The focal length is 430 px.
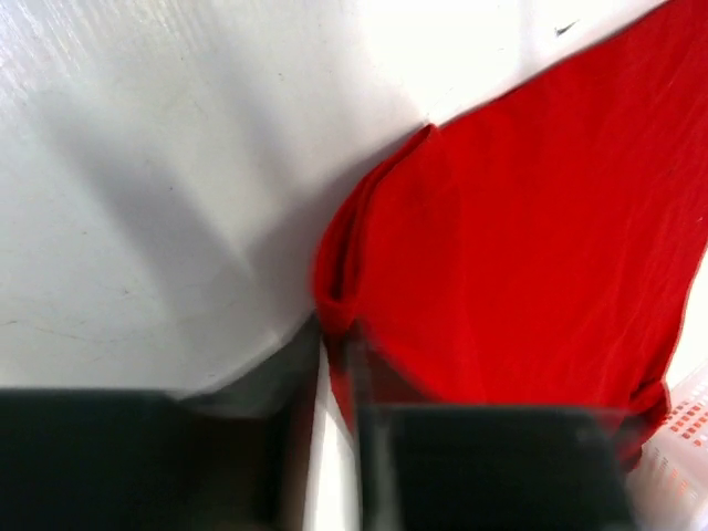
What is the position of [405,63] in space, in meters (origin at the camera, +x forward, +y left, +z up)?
(0.150, -0.018, 0.071)

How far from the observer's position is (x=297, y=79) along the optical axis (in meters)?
0.134

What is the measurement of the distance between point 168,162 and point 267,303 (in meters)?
0.066

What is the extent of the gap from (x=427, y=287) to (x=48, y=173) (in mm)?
152

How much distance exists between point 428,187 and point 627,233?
190 mm

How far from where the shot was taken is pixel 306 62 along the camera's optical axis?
0.133 meters

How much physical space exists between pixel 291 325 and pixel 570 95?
0.537 feet

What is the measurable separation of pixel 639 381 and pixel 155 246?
19.88 inches

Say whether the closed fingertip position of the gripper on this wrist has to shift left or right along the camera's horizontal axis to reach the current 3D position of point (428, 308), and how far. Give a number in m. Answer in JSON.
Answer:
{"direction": "right", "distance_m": 0.043}

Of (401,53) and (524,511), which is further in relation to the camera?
(401,53)

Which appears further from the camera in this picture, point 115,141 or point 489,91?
point 489,91

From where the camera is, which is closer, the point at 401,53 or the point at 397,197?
the point at 401,53

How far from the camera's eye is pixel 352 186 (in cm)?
16.4

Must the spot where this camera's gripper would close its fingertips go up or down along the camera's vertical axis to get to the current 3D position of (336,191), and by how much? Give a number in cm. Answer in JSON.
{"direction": "up", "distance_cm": 4.6}

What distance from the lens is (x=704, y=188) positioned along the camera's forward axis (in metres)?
0.318

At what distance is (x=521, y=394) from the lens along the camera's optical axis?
1.057 ft

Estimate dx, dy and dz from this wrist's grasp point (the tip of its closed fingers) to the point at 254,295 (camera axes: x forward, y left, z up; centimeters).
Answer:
(1.7, 3.1, 0.7)

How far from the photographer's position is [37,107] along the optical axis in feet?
0.349

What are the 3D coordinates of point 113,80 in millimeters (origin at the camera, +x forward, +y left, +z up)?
(111, 62, 49)

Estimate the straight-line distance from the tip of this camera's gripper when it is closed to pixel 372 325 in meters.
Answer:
0.052

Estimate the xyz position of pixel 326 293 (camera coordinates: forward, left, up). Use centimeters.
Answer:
(17.4, 1.0, -1.0)

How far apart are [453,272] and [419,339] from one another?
0.038 meters

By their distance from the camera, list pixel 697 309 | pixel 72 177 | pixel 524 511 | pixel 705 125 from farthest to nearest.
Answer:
pixel 697 309 → pixel 705 125 → pixel 72 177 → pixel 524 511

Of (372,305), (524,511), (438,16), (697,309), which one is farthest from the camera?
(697,309)

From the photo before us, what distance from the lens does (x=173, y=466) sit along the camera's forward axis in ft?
0.132

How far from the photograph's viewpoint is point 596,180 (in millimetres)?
242

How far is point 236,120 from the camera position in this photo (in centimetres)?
13.1
